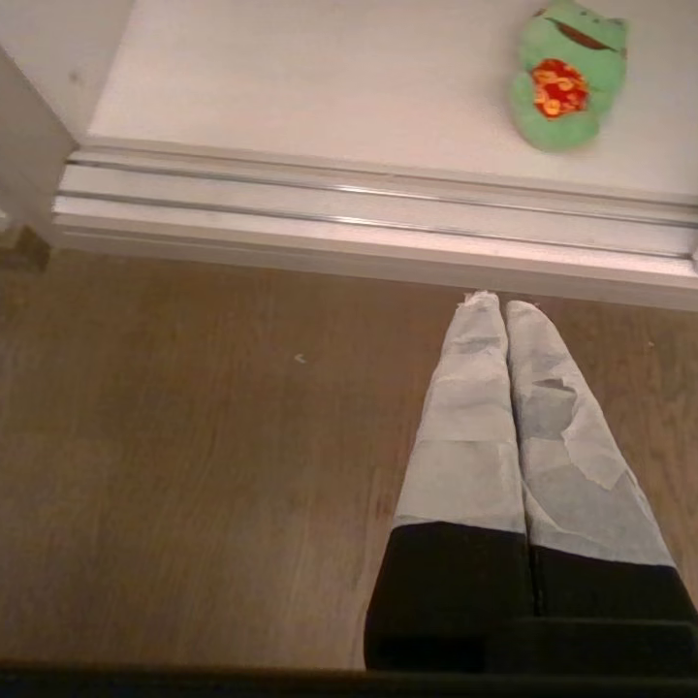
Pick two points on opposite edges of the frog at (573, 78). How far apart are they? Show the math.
Physical size ~ 11.4 cm
Endpoints: (519, 67), (622, 88)
Size in the image = sqrt((622 - 519)**2 + (88 - 67)**2) = 105 px
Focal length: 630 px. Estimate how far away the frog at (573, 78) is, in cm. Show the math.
Distance from the camera = focal length * physical size / size in the image = 630 * 11.4 / 105 = 68.4 cm
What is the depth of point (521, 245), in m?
0.677
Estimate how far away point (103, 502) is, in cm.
63.6
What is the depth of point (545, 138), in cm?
67.3
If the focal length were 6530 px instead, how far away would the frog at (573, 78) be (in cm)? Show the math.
Distance from the camera = focal length * physical size / size in the image = 6530 * 11.4 / 105 = 709.0 cm
